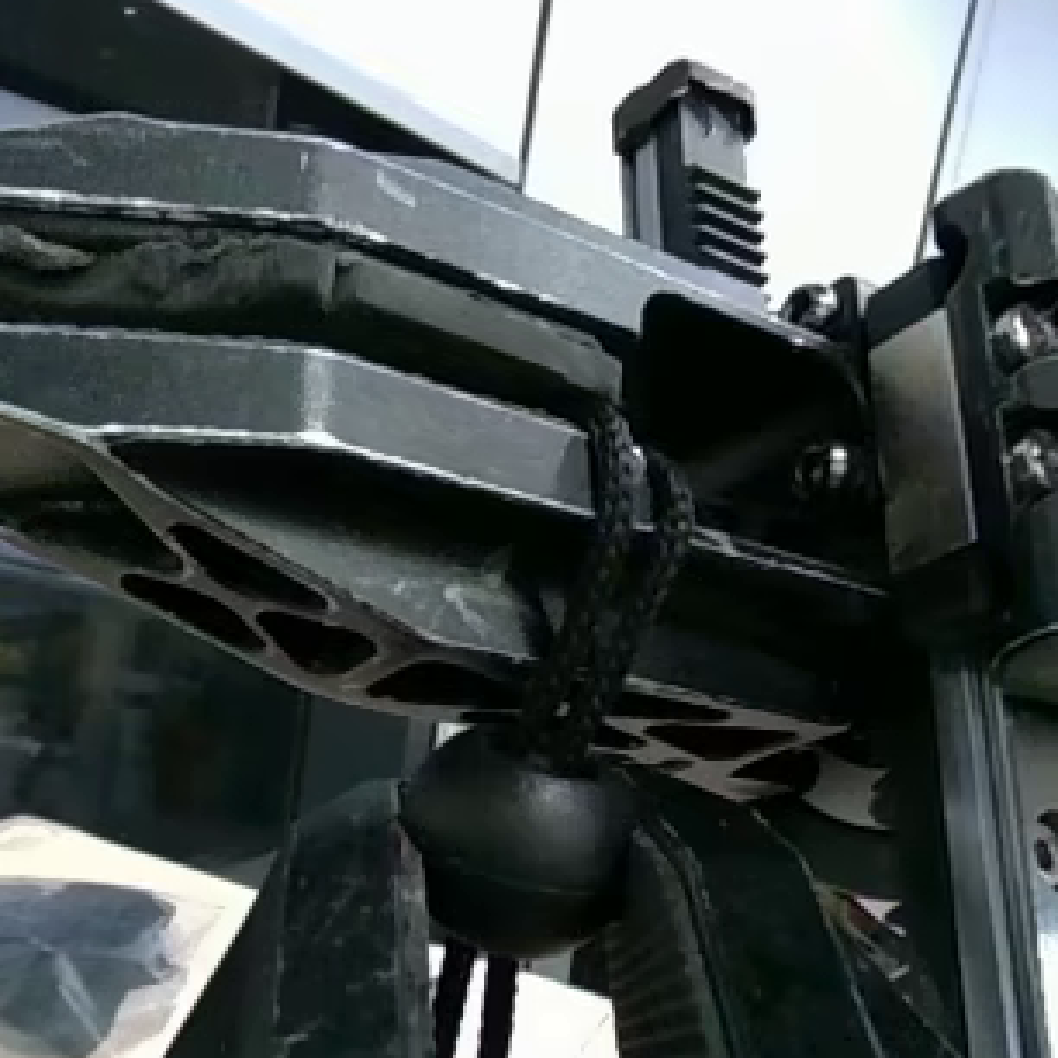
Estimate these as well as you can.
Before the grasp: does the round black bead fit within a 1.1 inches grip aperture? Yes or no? yes
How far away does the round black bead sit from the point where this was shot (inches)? Close to 3.4 inches.
